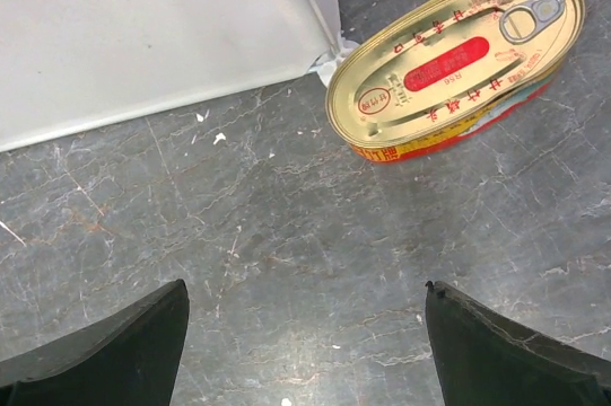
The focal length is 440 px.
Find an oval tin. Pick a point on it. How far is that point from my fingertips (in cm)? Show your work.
Where the fingertips would meet: pixel (305, 297), depth ≈ 14.9 cm
Oval tin: pixel (477, 51), depth ≈ 24.8 cm
Ahead = object depth - fingertip depth = 24.8 - 14.9 = 9.9 cm
Right of the fingertips ≈ 9.6 cm
Down from the fingertips ≈ -12.8 cm
Distance = sqrt(ahead^2 + right^2 + down^2) = sqrt(9.9^2 + 9.6^2 + (-12.8)^2) = 18.8 cm
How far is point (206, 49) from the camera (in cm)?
26.6
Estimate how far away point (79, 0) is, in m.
0.212
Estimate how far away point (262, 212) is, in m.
0.324
